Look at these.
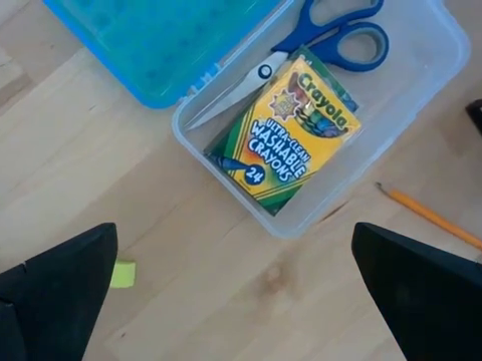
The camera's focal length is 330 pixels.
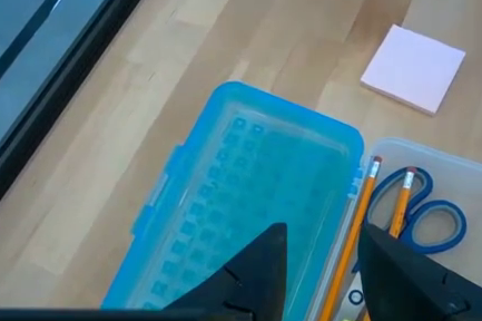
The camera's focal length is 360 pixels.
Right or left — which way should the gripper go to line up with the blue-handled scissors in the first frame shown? right
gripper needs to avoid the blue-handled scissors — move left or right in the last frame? left
